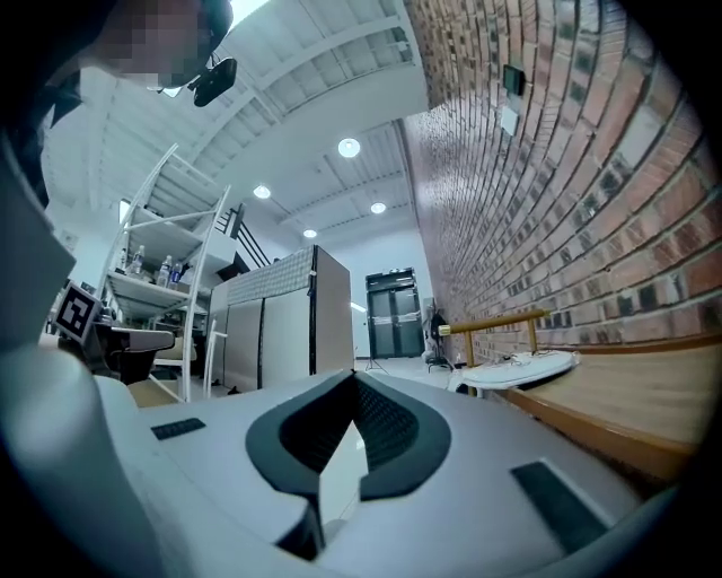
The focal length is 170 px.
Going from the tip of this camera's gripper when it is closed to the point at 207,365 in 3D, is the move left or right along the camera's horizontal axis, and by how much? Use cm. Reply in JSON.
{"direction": "left", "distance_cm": 98.1}

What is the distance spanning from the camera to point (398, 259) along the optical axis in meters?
6.093

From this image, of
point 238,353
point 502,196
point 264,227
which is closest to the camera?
point 502,196

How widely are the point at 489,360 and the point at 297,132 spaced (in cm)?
256.9

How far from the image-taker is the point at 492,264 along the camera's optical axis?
87.3 cm

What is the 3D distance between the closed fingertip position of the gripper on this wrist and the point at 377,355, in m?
6.132

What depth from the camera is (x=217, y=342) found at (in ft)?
7.659

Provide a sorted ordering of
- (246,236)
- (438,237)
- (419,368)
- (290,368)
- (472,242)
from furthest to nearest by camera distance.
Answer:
(246,236)
(419,368)
(438,237)
(290,368)
(472,242)

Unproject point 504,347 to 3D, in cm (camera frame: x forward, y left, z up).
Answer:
(79.5, -88.2, -36.0)

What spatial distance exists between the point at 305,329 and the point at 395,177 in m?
5.522

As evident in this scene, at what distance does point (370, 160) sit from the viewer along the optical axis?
14.715 feet

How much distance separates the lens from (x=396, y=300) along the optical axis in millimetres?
5950

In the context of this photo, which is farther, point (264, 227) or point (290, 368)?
point (264, 227)

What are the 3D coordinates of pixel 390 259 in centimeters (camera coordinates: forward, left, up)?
(621.3, -127.0, 103.3)

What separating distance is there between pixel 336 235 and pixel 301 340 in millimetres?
6466

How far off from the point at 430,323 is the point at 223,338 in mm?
3763

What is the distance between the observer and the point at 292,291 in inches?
71.30

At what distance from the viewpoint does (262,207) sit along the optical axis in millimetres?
5546

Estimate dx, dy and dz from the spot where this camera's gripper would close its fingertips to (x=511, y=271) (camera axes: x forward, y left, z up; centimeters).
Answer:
(55.8, -76.6, 12.8)

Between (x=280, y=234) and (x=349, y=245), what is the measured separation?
2856mm

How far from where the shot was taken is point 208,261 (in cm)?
317.4

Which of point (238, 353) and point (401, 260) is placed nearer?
point (238, 353)

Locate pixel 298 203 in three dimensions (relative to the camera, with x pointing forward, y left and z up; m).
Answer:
(5.945, 2.224, 3.171)

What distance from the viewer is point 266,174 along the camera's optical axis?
5.329 ft

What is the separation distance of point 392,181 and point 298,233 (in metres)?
4.614

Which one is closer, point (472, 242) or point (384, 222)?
point (472, 242)

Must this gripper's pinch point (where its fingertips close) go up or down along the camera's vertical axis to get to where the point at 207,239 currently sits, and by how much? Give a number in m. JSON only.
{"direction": "up", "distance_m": 0.387}
